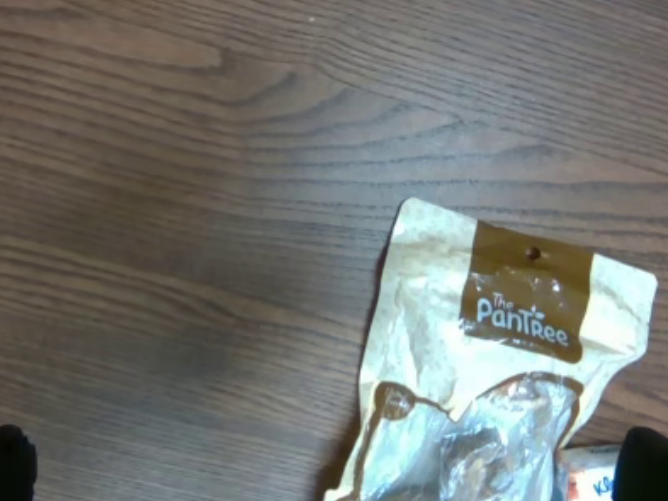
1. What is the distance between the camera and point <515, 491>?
Around 30.4 cm
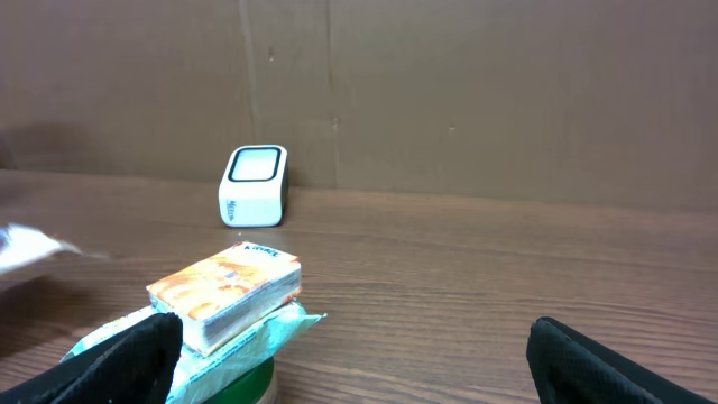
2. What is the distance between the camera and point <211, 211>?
Around 58.5 cm
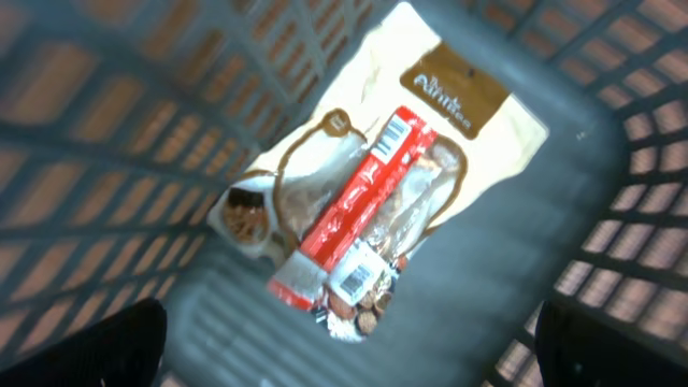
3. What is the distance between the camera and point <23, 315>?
Around 14.9 cm
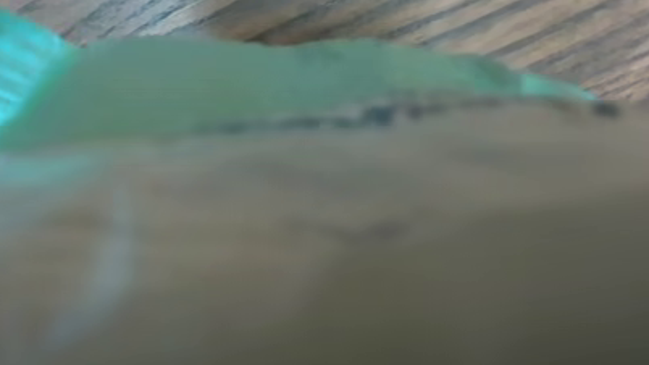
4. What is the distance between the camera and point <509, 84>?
Around 13.7 cm
